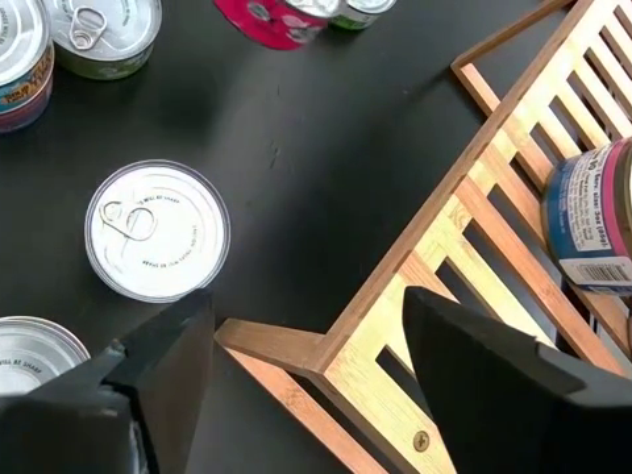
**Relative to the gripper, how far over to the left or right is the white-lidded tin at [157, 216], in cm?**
For the white-lidded tin at [157, 216]: 7.4 centimeters to the left.

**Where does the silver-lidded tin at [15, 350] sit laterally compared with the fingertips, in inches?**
About 5.3 inches to the left, I think.

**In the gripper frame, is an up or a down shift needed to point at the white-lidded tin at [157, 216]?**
In the gripper's frame, the vertical direction toward the white-lidded tin at [157, 216] is down.

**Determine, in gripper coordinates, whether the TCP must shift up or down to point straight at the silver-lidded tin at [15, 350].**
To aim directly at the silver-lidded tin at [15, 350], the end effector must shift, in its own frame, down.

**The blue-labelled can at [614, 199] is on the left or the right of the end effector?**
Right for the blue-labelled can at [614, 199].

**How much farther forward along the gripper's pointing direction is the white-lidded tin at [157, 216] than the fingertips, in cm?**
15.2 centimeters more.

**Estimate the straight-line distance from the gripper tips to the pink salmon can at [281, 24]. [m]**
The pink salmon can at [281, 24] is 0.181 meters away.

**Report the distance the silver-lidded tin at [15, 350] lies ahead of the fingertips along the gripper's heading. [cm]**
I'd say 8.2 centimeters.

